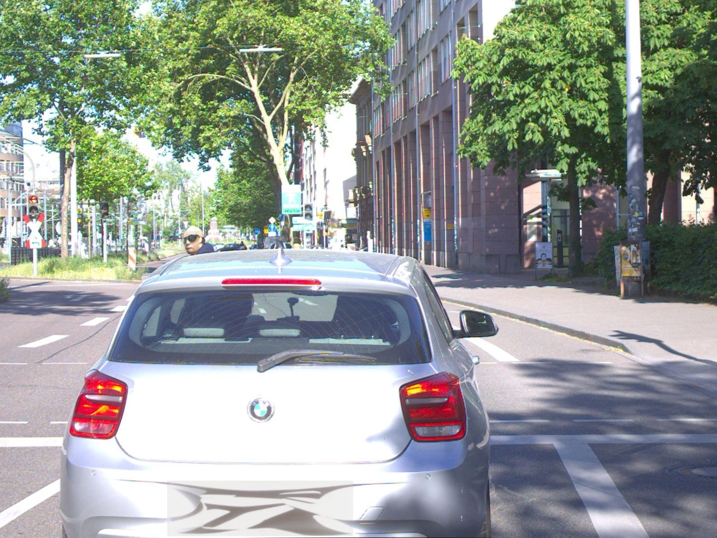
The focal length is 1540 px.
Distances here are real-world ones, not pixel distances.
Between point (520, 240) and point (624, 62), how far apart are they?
19660mm

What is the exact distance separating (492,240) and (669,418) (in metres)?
49.7

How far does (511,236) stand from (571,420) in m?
46.2

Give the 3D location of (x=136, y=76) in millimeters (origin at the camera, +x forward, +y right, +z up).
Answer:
(60617, -8778, 7526)

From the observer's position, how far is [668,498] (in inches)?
347

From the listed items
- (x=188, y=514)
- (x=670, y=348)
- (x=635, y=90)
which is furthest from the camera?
(x=635, y=90)

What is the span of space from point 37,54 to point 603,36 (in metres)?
29.0

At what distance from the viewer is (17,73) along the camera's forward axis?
62.3 m

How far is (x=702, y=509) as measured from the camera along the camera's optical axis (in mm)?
8518

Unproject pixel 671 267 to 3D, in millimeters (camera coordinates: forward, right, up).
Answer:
(34337, 6995, 32)

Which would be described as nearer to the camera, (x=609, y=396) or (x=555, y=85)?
(x=609, y=396)

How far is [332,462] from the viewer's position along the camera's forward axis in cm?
617

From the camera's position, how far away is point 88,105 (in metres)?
61.4

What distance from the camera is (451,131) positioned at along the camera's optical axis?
248 ft

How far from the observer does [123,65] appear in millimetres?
59057

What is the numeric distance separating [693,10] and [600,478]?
28637mm

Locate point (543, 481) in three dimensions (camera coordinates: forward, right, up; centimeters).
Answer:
(937, 113, -129)

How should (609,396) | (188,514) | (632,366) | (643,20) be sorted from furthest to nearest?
(643,20)
(632,366)
(609,396)
(188,514)

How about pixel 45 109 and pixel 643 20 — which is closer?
pixel 643 20

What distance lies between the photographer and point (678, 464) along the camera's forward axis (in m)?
10.3

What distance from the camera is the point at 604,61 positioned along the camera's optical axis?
118 feet

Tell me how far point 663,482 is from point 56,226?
49.5 meters

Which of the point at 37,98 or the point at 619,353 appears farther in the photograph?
the point at 37,98
